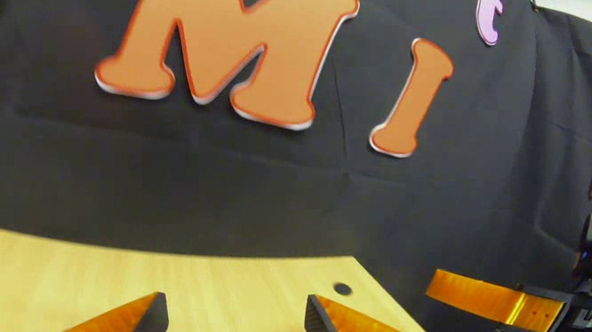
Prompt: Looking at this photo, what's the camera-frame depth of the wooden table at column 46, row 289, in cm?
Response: 32.8

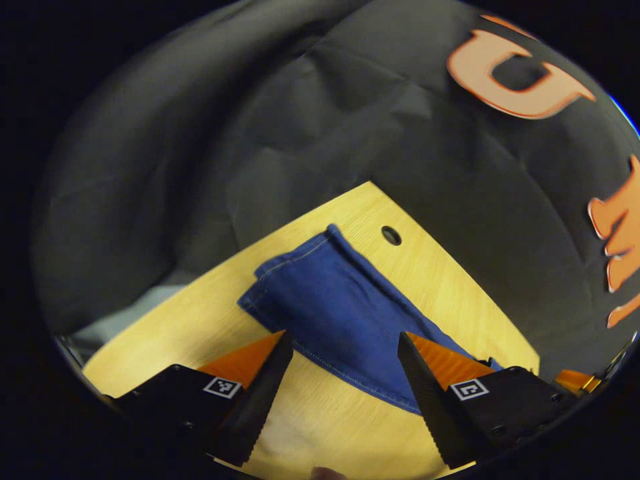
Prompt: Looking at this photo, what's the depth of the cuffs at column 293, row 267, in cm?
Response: 27.4

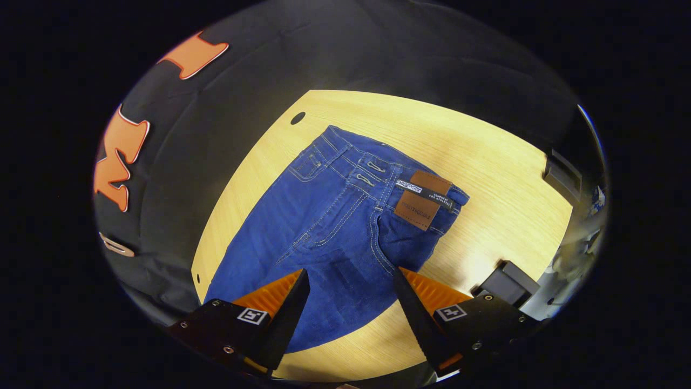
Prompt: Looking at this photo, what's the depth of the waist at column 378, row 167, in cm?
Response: 22.0

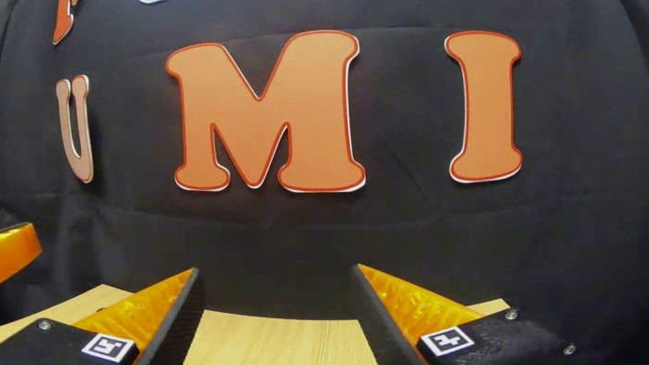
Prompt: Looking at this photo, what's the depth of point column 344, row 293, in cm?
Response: 60.5

